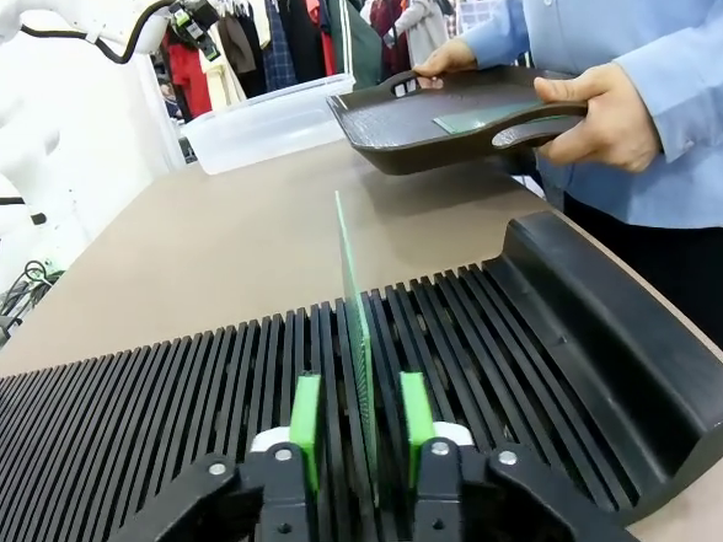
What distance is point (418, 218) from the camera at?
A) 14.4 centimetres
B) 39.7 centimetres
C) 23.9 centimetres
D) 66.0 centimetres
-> B)
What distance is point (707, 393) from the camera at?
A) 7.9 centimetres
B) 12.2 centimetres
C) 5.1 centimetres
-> B)
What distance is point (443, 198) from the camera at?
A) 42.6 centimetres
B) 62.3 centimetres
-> A)
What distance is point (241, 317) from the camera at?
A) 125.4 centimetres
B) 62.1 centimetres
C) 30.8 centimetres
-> C)
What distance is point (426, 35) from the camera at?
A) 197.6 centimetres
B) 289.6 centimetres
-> B)
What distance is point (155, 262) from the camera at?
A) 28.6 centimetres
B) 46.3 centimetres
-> B)
